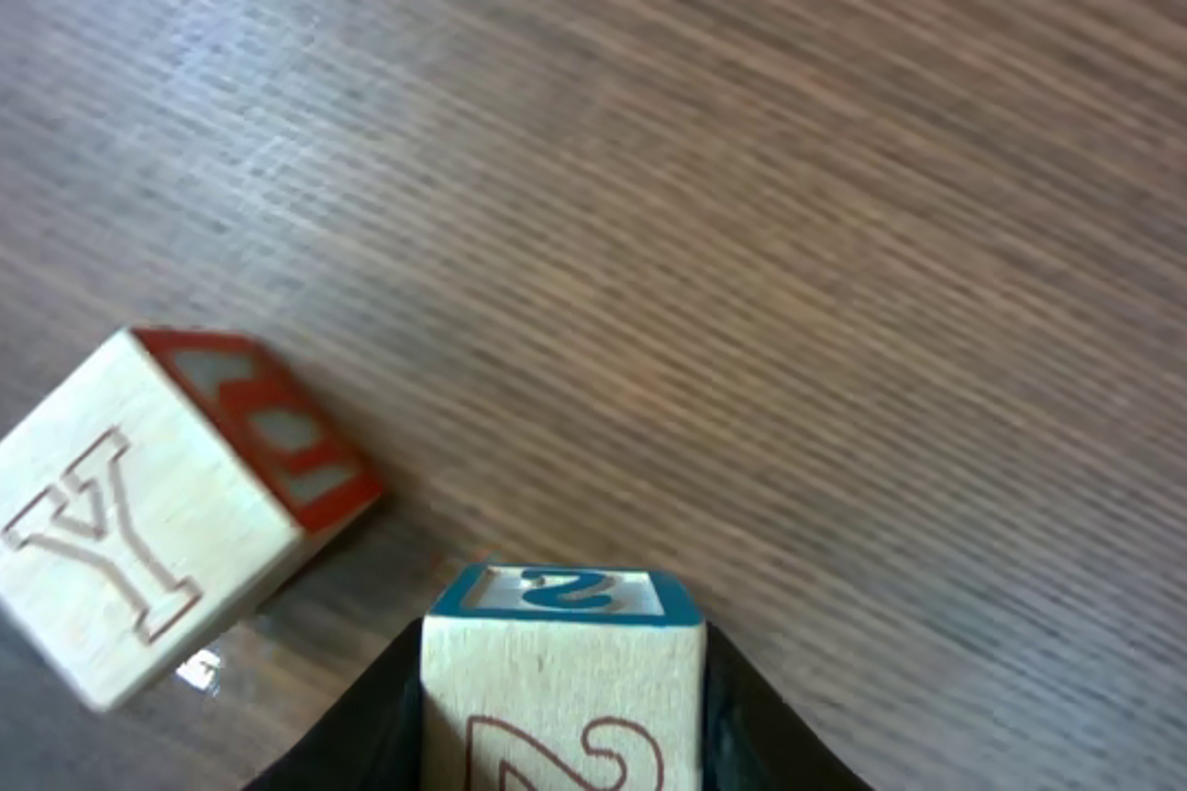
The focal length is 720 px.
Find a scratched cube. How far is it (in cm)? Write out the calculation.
Position in the image: (172, 482)
Edge pixels: (58, 388), (245, 607)
Apparent size = √((245 - 58)² + (607 - 388)²) = 288 px
True size ≈ 3.0 cm
Depth = focal length × true size / apparent size = 720 × 3.0 / 288 = 7.5 cm
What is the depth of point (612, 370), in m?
0.10
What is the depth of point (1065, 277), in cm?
9.8
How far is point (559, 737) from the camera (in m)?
0.07
